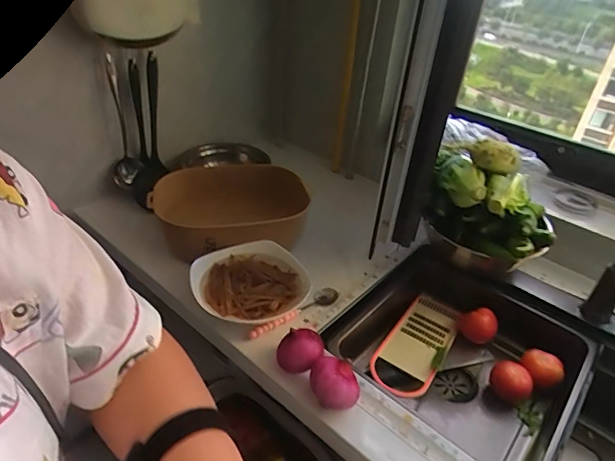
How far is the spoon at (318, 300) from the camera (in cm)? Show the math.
Edge pixels: (248, 333), (338, 292)
Real size across the view ≈ 16.3 cm
Size in pixels = sqrt((338 - 248)^2 + (333 - 292)^2) = 99 px
Focal length ≈ 440 px
Depth = focal length * real size / size in pixels = 440 * 16.3 / 99 = 72.4 cm
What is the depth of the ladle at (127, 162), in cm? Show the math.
Edge pixels: (111, 55), (120, 188)
Real size across the view ≈ 28.1 cm
Size in pixels = sqrt((120 - 111)^2 + (188 - 55)^2) = 133 px
Depth = focal length * real size / size in pixels = 440 * 28.1 / 133 = 93.0 cm
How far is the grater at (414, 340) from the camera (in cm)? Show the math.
Edge pixels: (438, 301), (389, 392)
Real size across the view ≈ 19.4 cm
Size in pixels = sqrt((438 - 389)^2 + (392 - 301)^2) = 103 px
Depth = focal length * real size / size in pixels = 440 * 19.4 / 103 = 82.9 cm
